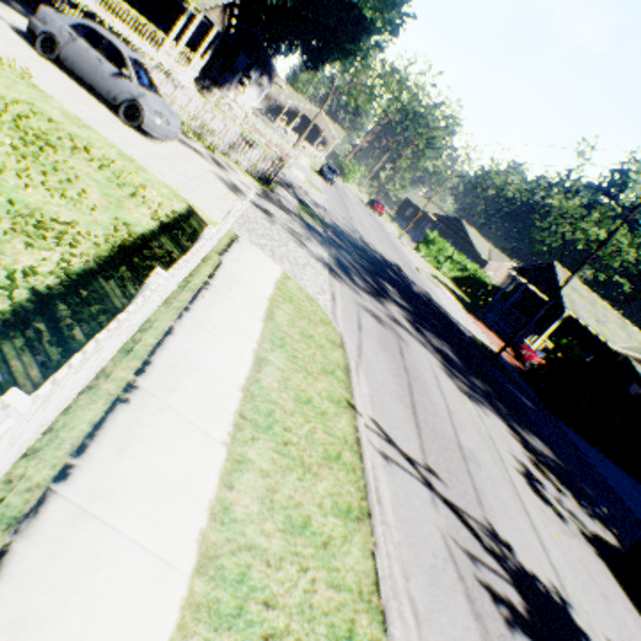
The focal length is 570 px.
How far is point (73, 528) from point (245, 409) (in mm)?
3053

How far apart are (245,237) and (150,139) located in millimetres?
4797

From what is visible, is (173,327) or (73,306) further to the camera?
(173,327)

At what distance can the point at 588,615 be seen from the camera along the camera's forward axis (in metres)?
9.29

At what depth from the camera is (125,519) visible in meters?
4.13

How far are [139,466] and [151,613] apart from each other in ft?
4.14

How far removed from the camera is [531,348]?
39788 millimetres

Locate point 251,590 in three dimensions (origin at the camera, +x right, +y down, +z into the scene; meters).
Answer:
(-0.54, 2.05, 4.46)

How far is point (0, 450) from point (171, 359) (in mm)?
3776

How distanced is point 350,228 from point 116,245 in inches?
1083

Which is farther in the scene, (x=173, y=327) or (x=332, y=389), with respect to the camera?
(x=332, y=389)

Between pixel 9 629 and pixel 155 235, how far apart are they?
7503mm

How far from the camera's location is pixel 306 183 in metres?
38.6

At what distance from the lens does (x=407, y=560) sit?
22.2ft

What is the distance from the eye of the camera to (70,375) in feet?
10.4

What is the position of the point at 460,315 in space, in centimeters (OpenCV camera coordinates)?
(854, -44, 3555)

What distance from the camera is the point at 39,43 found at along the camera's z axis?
48.9 feet

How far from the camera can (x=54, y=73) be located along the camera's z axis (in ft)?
47.5

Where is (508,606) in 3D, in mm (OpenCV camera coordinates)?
(2363, 3598, 7605)

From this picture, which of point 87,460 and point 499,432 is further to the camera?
point 499,432

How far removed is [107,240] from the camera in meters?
8.00

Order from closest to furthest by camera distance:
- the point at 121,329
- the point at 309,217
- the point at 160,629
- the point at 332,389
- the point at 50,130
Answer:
the point at 160,629 → the point at 121,329 → the point at 332,389 → the point at 50,130 → the point at 309,217

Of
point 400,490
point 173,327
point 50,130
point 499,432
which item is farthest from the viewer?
point 499,432
